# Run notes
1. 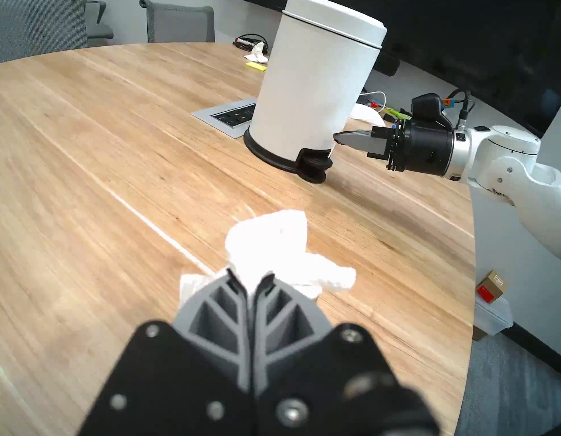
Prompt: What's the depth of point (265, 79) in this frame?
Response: Around 45.8cm.

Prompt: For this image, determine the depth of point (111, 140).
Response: About 39.8cm.

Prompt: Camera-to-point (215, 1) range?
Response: The depth is 136.5cm.

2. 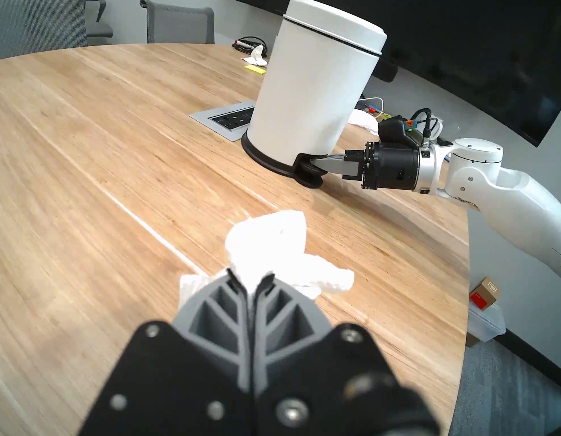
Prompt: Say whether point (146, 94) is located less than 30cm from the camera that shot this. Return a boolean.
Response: False

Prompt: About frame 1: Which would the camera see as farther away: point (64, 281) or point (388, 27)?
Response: That's point (388, 27).

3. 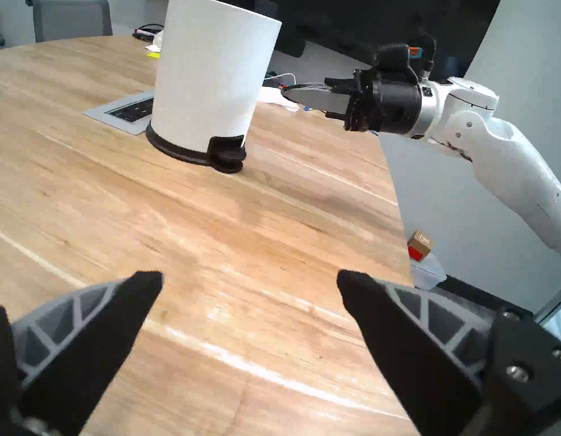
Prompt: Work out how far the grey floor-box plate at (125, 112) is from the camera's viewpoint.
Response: Somewhere near 48.1cm.

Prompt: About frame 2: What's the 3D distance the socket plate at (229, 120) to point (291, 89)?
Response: 21.7cm or so.

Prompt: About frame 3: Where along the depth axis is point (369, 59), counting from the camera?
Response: Looks like 102.8cm.

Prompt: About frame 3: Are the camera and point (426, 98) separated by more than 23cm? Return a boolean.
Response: True

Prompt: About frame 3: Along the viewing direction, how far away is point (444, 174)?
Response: 136.1cm from the camera.

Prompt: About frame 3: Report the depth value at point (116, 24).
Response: Point (116, 24) sits about 121.0cm away.

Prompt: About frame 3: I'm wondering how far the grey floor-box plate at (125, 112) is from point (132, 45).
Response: Approximately 70.3cm.

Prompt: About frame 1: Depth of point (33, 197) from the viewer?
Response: 27.0cm from the camera.

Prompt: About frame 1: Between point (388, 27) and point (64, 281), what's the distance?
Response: The distance is about 127.1cm.

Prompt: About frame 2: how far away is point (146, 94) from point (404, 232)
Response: It's about 59.6cm.

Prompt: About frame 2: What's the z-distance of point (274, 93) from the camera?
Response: Depth: 44.1cm.

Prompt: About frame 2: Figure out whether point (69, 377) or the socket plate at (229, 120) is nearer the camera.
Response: That would be point (69, 377).

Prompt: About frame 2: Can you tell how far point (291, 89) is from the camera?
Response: Point (291, 89) sits about 42.2cm away.

